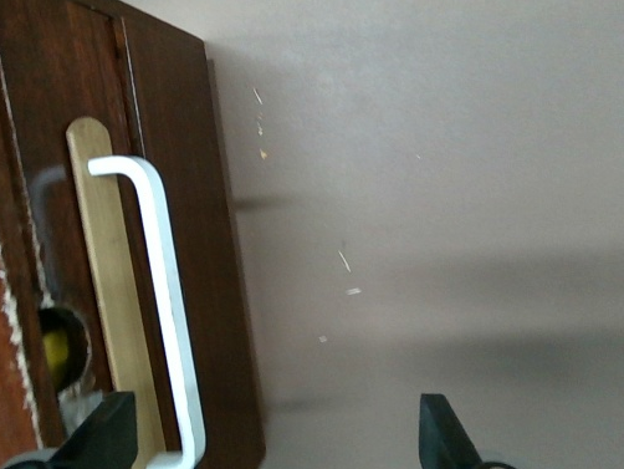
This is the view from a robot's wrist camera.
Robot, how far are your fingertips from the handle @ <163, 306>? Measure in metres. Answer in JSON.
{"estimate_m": 0.090}
